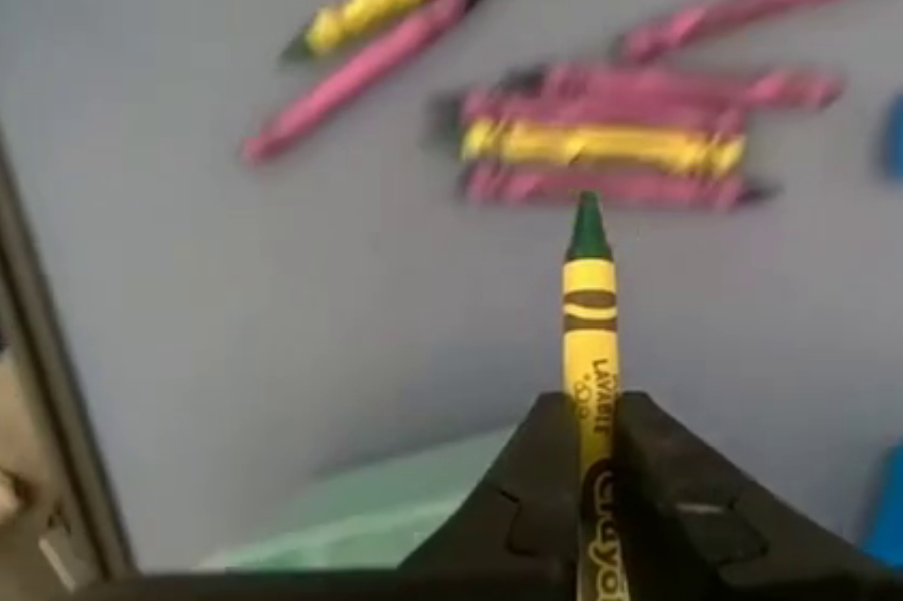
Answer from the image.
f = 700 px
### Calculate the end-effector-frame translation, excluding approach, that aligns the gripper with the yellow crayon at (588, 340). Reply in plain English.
Correction is 0.3 centimetres to the left and 1.8 centimetres up.

